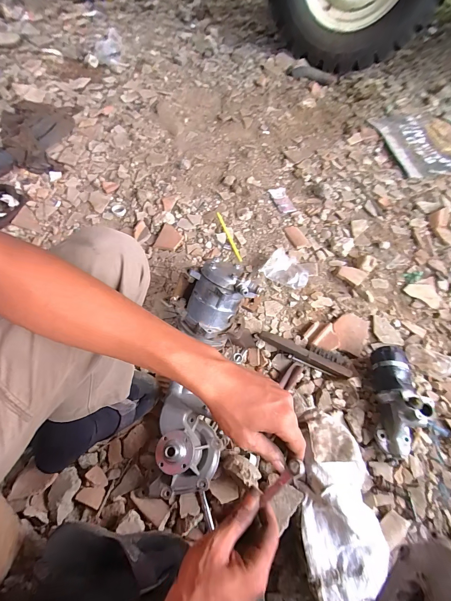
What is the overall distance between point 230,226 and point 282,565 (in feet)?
2.772

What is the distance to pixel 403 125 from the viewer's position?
1216 mm

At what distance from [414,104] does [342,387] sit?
55.11 inches

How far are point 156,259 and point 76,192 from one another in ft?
1.348

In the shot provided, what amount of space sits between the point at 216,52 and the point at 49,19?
103.6 cm

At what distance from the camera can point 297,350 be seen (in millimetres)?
701

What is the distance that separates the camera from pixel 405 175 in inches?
42.52

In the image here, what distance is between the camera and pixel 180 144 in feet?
3.679

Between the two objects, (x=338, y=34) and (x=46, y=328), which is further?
(x=338, y=34)

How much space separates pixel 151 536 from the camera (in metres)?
0.519

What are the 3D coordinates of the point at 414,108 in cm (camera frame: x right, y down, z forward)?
(85.8, -87.3, 127.5)

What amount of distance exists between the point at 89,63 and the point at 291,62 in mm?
991

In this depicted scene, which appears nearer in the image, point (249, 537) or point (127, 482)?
point (249, 537)

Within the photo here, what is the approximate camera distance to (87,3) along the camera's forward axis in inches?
70.32

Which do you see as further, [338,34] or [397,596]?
[338,34]

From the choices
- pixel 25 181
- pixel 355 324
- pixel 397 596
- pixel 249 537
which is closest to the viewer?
pixel 249 537

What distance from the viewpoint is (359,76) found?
1.423 m

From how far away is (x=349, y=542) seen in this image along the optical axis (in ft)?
1.615

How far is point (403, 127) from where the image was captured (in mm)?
1206

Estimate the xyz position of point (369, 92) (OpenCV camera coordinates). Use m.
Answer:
(0.693, -1.003, 1.354)

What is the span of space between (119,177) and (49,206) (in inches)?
9.94

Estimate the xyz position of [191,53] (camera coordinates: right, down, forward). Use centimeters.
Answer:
(-17.5, -128.2, 146.0)

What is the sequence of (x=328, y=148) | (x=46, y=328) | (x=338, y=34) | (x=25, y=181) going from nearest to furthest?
(x=46, y=328) < (x=25, y=181) < (x=328, y=148) < (x=338, y=34)
